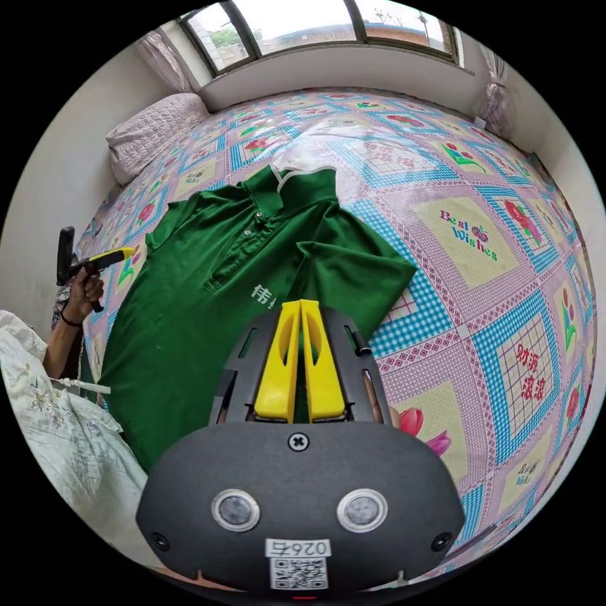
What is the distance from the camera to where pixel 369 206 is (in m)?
0.252

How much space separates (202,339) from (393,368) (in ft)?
0.857

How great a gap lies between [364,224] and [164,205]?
2.044 feet

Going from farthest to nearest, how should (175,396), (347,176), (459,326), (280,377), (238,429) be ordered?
(347,176) → (175,396) → (459,326) → (280,377) → (238,429)

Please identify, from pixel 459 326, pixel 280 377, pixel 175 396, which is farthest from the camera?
pixel 175 396

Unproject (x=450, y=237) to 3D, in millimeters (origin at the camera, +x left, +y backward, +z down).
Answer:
(-224, -208, -107)

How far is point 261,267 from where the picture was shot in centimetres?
24.3

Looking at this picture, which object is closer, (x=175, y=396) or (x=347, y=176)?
(x=175, y=396)

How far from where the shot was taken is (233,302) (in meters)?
0.242

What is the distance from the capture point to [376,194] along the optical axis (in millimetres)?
257

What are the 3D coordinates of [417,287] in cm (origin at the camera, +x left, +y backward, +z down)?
(-14.3, -20.1, -2.5)

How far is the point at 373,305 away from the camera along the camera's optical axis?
191 millimetres

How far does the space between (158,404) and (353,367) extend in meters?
0.352

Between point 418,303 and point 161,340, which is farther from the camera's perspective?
point 161,340

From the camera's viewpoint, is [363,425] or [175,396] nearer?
[363,425]

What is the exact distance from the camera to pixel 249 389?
6.5cm

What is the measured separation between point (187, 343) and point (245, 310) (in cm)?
11.6

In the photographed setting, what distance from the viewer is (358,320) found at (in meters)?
0.191

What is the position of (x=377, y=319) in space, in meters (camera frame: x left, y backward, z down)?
(-0.079, -0.189, 0.014)

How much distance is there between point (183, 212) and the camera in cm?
34.3

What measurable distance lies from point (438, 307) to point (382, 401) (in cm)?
18.9

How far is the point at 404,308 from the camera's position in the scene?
0.198 meters

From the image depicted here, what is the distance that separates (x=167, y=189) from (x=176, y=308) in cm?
56.6
